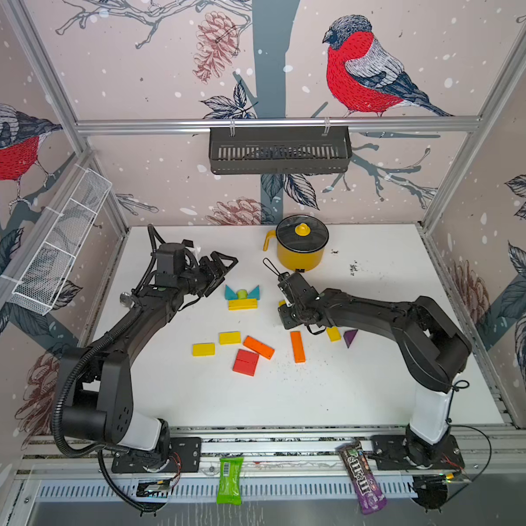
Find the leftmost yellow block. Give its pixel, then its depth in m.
(199, 349), 0.913 m
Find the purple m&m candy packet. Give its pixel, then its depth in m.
(371, 499), 0.682 m
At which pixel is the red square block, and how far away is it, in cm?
(246, 362), 90.7 cm
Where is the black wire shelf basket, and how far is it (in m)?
(257, 150), 1.075 m
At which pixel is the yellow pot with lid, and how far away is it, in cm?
(301, 240), 106.3 cm
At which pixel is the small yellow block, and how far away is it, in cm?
(234, 339), 92.4 cm
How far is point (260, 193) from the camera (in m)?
1.170
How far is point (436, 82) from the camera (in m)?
0.875
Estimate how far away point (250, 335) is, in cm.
94.6
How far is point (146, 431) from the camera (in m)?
0.606
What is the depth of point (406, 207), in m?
1.218
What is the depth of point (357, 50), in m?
0.828
